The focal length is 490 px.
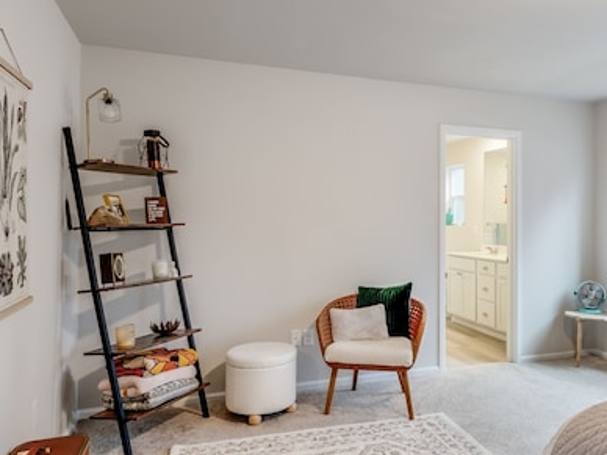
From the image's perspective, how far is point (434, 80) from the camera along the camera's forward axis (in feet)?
12.4

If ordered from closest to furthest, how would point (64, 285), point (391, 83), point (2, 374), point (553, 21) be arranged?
1. point (2, 374)
2. point (553, 21)
3. point (64, 285)
4. point (391, 83)

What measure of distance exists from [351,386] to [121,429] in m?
1.63

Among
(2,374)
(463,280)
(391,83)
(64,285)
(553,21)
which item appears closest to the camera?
(2,374)

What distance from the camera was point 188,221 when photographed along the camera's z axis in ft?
11.5

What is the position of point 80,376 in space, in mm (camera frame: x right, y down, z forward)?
(-1379, 936, 3322)

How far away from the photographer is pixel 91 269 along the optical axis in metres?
2.79

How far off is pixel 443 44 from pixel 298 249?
69.4 inches

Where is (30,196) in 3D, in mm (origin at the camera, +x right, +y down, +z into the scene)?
(-1163, -138, 2298)

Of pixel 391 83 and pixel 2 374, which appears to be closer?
pixel 2 374

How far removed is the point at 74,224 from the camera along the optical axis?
10.6 ft

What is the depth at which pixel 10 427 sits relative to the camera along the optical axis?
2.00 meters

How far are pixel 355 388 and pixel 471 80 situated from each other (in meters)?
2.57

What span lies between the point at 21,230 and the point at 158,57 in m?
1.76

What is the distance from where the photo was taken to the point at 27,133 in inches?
87.8

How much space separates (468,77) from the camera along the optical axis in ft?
12.0

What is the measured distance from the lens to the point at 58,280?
9.43 feet

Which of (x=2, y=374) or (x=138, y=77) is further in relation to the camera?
(x=138, y=77)

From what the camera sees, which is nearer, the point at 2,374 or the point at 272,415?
the point at 2,374

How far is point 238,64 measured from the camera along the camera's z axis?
357cm

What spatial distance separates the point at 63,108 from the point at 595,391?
4.01m

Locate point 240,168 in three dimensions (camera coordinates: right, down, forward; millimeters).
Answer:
(-433, -429, 3590)

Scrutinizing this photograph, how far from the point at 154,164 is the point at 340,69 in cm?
149
